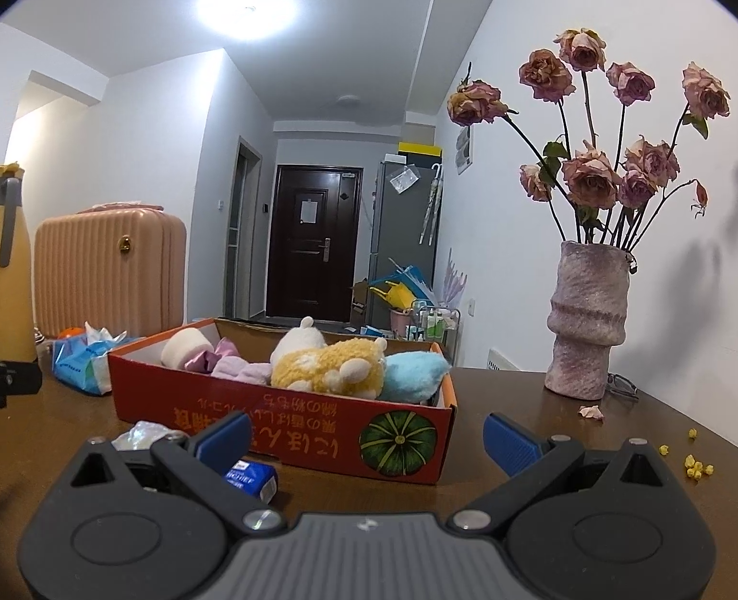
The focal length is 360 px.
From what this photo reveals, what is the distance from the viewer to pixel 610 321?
44.4 centimetres

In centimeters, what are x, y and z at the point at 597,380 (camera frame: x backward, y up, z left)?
(-46.5, -11.7, -35.6)

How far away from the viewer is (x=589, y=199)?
13.73 inches

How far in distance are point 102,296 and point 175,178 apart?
2520mm

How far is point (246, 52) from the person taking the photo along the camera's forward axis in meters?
2.50

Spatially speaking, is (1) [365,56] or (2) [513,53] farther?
(1) [365,56]

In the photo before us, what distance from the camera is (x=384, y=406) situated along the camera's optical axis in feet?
0.82

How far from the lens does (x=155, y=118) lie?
2.41 m

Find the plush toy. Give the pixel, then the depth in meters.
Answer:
[330, 369], 0.290 meters

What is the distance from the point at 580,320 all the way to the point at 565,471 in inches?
18.84

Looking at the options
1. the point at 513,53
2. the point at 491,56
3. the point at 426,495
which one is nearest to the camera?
the point at 426,495

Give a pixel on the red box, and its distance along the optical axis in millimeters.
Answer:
(282,417), 262 millimeters

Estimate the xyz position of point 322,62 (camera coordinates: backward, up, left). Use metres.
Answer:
(-2.768, 2.213, 0.424)

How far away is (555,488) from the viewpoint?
65mm

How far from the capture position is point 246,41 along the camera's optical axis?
231.4cm

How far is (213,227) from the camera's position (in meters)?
3.00

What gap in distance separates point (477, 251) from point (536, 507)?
6.272 ft

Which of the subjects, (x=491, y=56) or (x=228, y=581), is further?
(x=491, y=56)

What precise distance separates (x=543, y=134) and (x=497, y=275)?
0.66 m
